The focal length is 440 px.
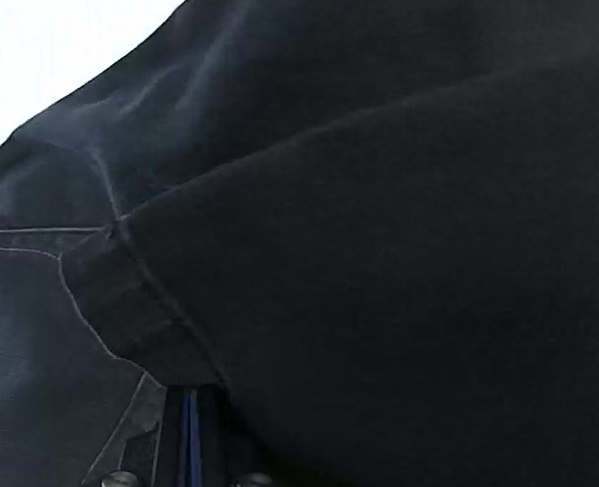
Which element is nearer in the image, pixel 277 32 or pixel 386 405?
pixel 386 405

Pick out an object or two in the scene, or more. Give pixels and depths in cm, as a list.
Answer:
- pants [409,181]: 9.2 cm

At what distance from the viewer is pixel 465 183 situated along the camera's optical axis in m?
0.09

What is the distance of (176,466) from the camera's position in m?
0.08

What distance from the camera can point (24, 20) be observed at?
0.20m

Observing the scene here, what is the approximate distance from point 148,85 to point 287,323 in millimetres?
97

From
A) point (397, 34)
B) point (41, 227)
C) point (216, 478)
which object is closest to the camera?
point (216, 478)

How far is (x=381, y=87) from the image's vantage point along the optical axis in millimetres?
106

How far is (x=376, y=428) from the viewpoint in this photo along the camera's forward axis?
8.8cm

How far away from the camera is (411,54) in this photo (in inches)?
4.11

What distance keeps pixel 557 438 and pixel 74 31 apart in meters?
0.23

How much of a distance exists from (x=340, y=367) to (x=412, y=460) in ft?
0.09

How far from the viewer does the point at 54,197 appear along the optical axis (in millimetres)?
146

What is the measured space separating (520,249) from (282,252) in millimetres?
52

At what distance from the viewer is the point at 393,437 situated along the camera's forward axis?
3.43 inches

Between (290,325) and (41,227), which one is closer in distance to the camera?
(290,325)

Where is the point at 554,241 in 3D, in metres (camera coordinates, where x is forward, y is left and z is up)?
(0.079, -0.052, 0.002)

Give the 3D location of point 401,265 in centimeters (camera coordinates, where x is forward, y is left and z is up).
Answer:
(8.8, -2.1, -0.4)
